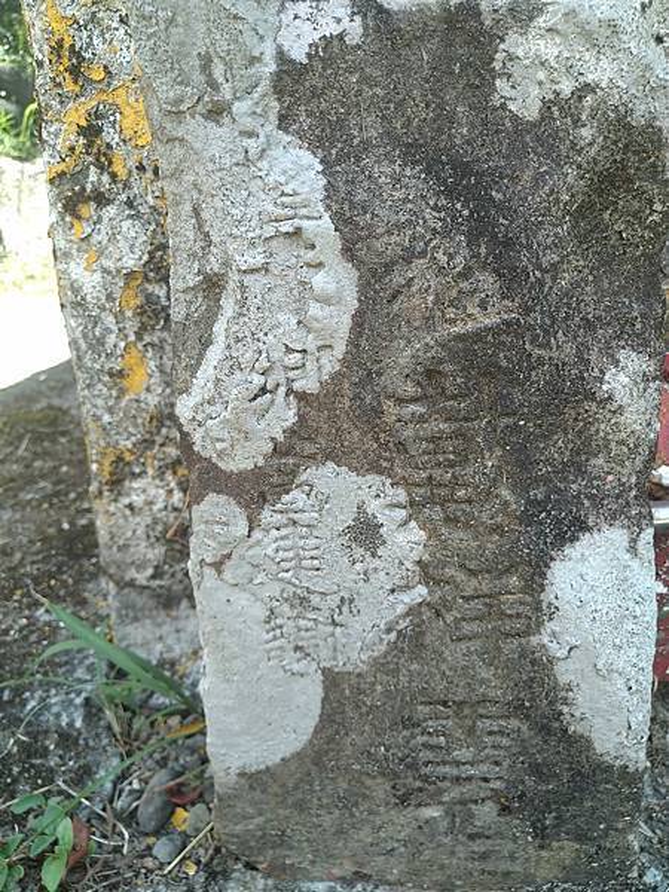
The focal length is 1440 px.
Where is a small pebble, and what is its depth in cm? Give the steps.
Pixel: (156, 802)
Endpoints: (146, 831), (173, 766)
Size in the image = √((173 - 146)² + (831 - 766)²) = 70 px
Real size ≈ 4.7 cm
Distance from the camera = focal length × real size / size in the image = 1440 × 4.7 / 70 = 96.7 cm
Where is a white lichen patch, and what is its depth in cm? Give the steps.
Pixel: (296, 604)
Endpoints: (216, 764), (364, 476)
Size in the image = √((364 - 216)² + (764 - 476)²) = 324 px
Real size ≈ 19.2 cm
Distance from the camera = focal length × real size / size in the image = 1440 × 19.2 / 324 = 85.3 cm
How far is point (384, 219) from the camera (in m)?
0.780
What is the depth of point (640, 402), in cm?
80.2
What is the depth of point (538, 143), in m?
0.766
